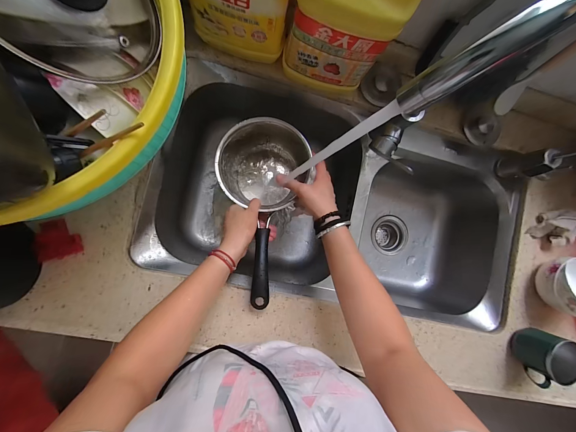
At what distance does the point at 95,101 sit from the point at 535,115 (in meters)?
0.81

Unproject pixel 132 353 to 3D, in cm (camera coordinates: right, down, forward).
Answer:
(-17.4, 15.4, 29.4)

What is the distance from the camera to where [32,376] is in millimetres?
656

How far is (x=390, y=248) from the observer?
74.6cm

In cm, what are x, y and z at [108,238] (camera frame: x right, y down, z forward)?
(-29.3, 3.7, 43.1)

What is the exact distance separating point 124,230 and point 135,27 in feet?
0.95

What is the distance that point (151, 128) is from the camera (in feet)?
0.88

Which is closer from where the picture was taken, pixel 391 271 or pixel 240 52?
pixel 240 52

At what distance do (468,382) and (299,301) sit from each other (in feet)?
1.27

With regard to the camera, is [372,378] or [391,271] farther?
[391,271]

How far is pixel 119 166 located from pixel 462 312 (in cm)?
69.7

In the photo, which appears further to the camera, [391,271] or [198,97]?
[391,271]

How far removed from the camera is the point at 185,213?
2.024ft

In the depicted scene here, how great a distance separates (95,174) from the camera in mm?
254

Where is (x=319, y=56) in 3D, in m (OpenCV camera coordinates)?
(0.048, -0.242, 0.395)

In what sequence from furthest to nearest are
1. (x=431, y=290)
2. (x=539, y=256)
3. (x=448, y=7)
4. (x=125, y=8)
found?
(x=431, y=290)
(x=539, y=256)
(x=448, y=7)
(x=125, y=8)

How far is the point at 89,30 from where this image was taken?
0.26m

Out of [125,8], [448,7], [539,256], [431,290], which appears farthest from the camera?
[431,290]

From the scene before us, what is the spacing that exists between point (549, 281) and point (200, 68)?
0.79m

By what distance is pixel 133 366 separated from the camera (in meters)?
0.29

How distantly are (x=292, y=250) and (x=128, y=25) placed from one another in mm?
534

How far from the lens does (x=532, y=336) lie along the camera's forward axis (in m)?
0.50

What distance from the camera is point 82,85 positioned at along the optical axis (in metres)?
0.27
